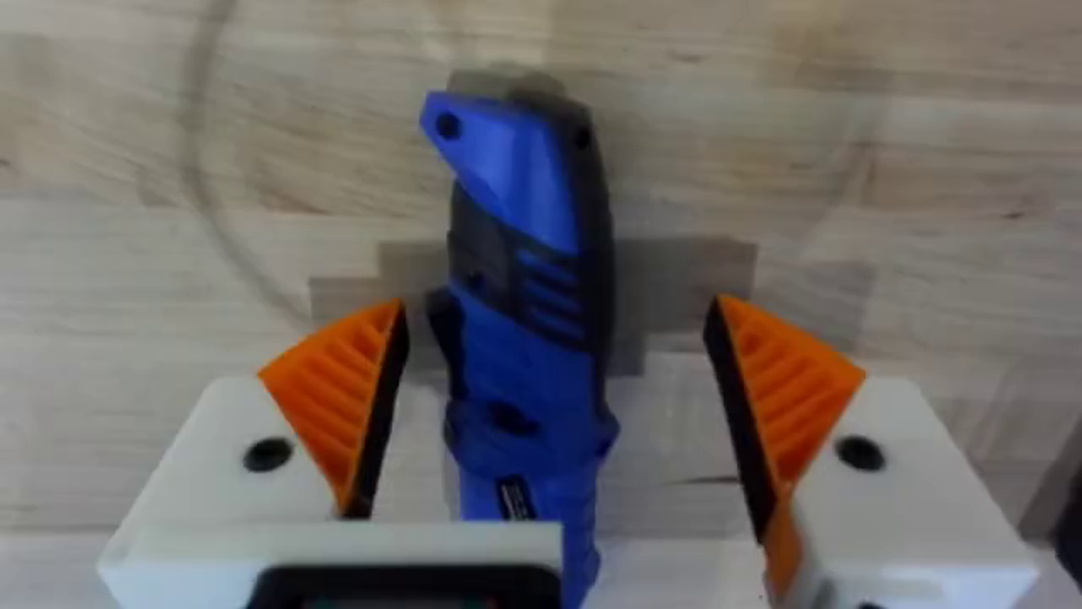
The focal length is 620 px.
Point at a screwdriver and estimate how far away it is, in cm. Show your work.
Location: (514, 322)
Edges: (438, 343), (612, 337)
Apparent span = sqrt((612 - 438)^2 + (343 - 337)^2) = 174 px
Actual span ≈ 5.1 cm
Depth = focal length * actual span / apparent span = 620 * 5.1 / 174 = 18.2 cm
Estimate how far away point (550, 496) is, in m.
0.20
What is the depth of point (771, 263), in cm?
20.9
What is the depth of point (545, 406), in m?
0.18
